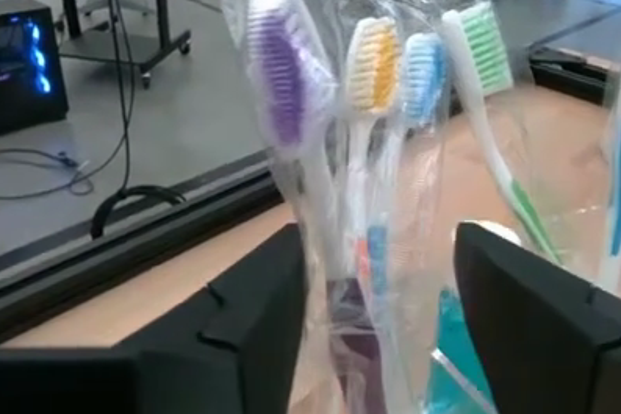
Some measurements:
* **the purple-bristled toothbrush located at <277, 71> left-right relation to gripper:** left
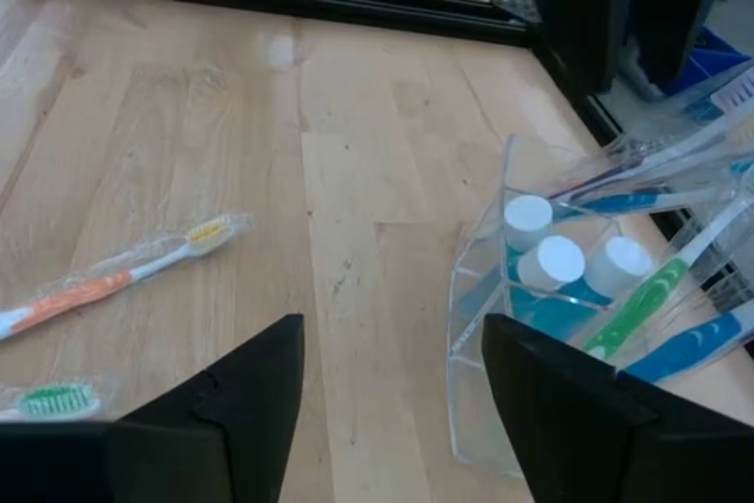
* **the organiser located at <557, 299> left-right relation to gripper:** right
